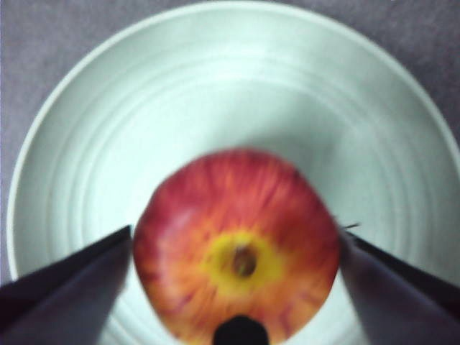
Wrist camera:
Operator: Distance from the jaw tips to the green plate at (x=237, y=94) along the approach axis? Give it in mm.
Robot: 51 millimeters
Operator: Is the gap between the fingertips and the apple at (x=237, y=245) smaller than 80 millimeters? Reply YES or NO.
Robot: YES
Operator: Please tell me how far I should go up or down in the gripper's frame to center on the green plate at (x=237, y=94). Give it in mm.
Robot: up: 50 millimeters
